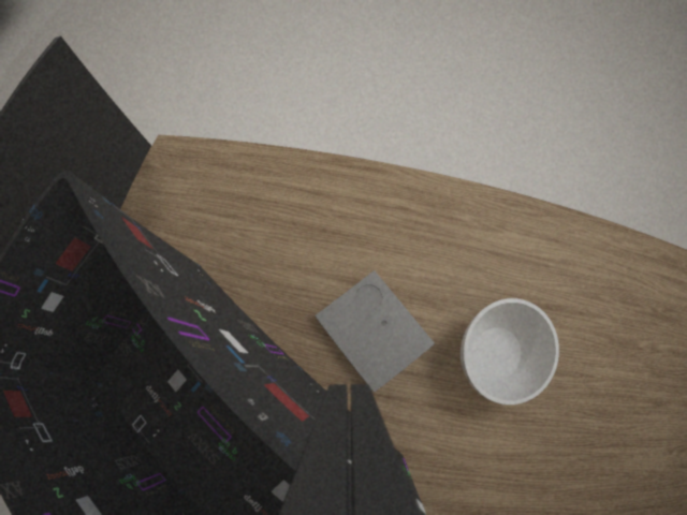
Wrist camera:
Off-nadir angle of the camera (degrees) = 19
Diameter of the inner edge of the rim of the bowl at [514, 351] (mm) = 107
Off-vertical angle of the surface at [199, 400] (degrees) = 90
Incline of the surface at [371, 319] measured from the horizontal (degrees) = 0
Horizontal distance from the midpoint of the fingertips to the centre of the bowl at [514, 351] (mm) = 163
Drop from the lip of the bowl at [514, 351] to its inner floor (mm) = 51
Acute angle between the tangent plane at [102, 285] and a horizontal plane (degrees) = 90
